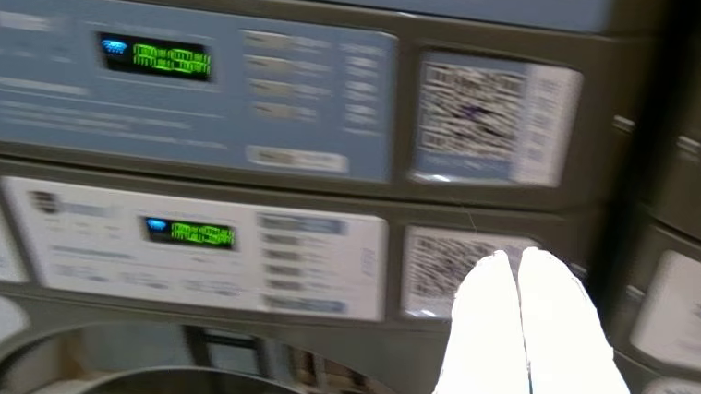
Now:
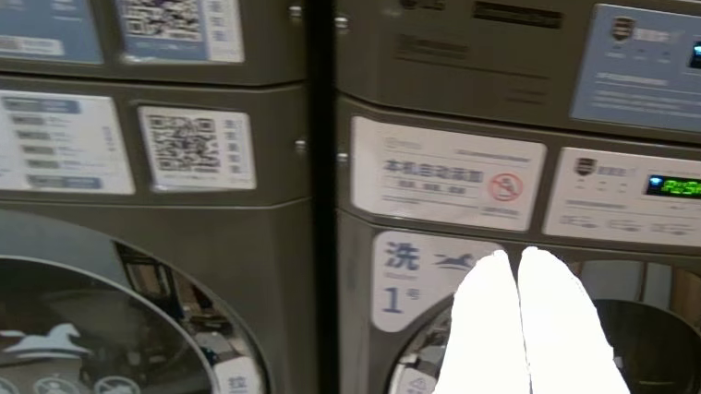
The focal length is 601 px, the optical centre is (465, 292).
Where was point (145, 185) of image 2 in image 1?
[393, 311]
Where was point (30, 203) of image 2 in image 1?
[258, 323]
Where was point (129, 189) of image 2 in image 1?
[375, 315]
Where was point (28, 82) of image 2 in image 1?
[293, 198]
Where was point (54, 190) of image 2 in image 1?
[289, 312]
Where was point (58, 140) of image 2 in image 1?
[309, 261]
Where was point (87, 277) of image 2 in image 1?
out of view
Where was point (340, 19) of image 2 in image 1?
[688, 141]
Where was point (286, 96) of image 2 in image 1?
[584, 221]
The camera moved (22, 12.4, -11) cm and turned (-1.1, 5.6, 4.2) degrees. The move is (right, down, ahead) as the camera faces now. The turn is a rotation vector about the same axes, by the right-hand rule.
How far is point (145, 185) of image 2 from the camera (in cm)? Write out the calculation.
Same point in image 1: (393, 311)
Lens distortion: small
With the camera's turn undone = (393, 311) rotated by (1.1, -5.6, -4.2) degrees = (334, 307)
Parallax in x = 334 − 145 = 189 px
Pixels from centre = 334 − 465 = -131 px
Depth = (focal length × move right − pixels from centre × move ahead) / parallax = (601 × 22 − (-131) × (-11)) / 189 = (13222 − 1441) / 189 = 11781 / 189 = 62.3 cm
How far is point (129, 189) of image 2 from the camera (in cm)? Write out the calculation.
Same point in image 1: (375, 315)
Lens distortion: small
With the camera's turn undone = (375, 315) rotated by (1.1, -5.6, -4.2) degrees = (316, 313)
Parallax in x = 316 − 129 = 187 px
Pixels from centre = 316 − 465 = -149 px
Depth = (focal length × move right − pixels from centre × move ahead) / parallax = (601 × 22 − (-149) × (-11)) / 187 = (13222 − 1639) / 187 = 11583 / 187 = 61.9 cm
